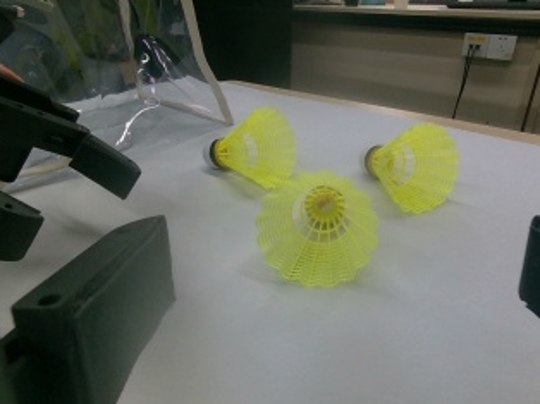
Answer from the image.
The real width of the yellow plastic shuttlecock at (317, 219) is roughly 6.5 centimeters.
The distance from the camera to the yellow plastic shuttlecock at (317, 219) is 24.5 centimeters.
